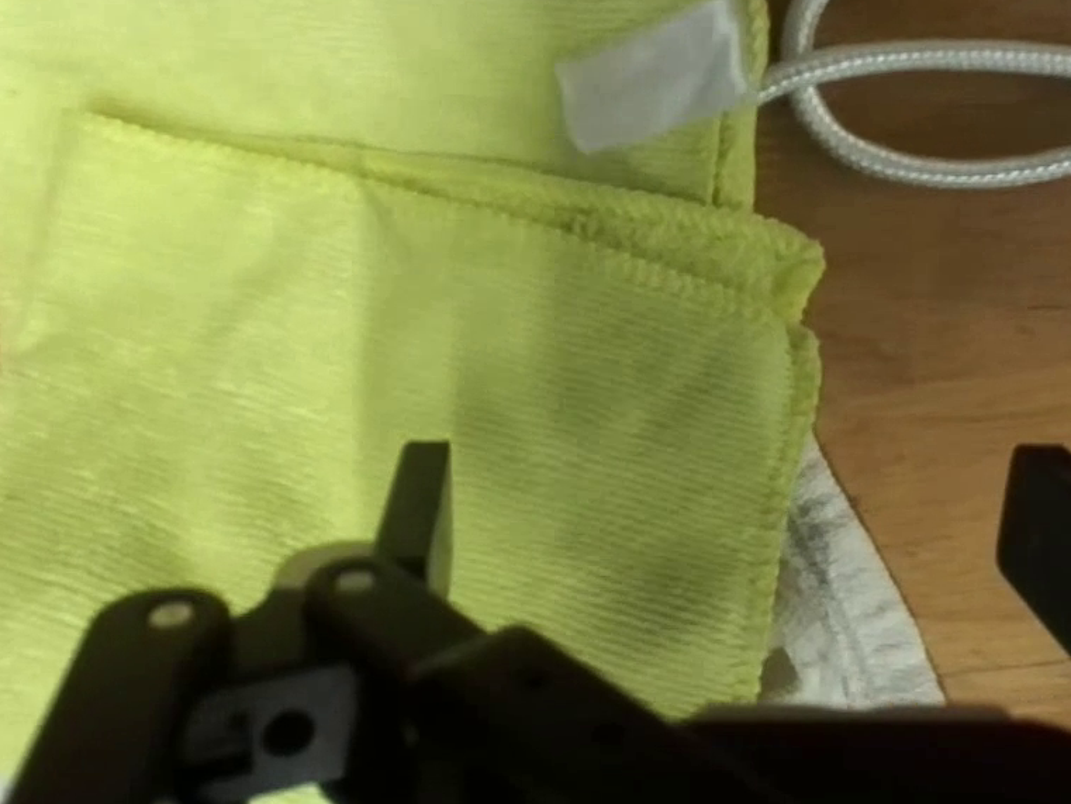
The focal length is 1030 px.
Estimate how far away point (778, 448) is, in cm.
17.9
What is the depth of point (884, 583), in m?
0.235
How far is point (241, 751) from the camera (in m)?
0.111
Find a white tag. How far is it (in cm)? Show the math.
Location: (657, 73)
Edge pixels: (563, 114), (740, 47)
Size in pixels = √((740 - 563)² + (114 - 47)²) = 189 px
Actual size ≈ 3.3 cm
Distance = focal length × actual size / size in pixels = 1030 × 3.3 / 189 = 18.0 cm
